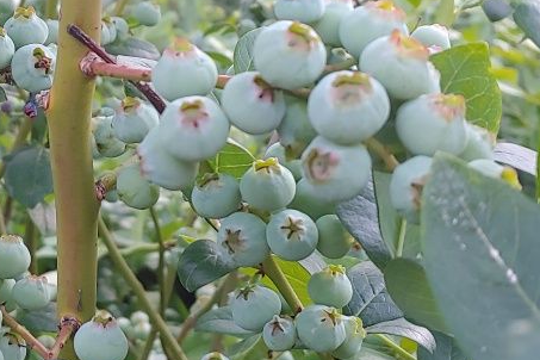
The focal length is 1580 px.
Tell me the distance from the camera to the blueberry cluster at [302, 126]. 0.265m
